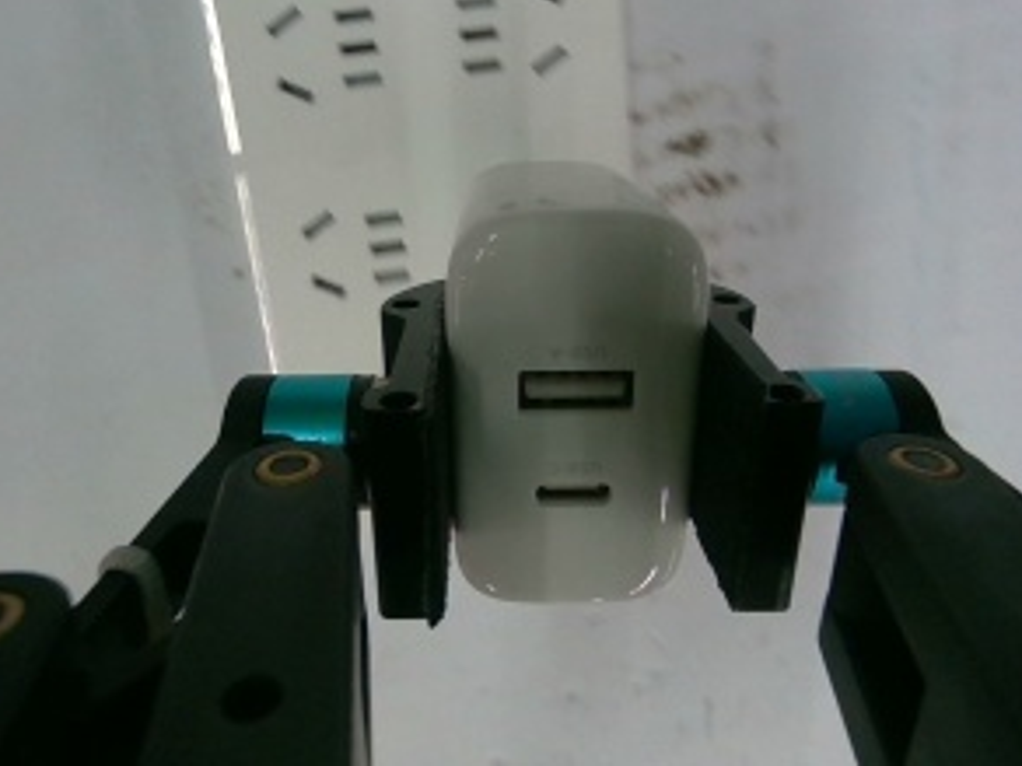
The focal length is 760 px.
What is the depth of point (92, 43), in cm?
18.1
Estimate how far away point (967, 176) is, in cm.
19.9
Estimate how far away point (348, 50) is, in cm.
15.8
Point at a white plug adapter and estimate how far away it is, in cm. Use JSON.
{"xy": [575, 295], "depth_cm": 9.2}
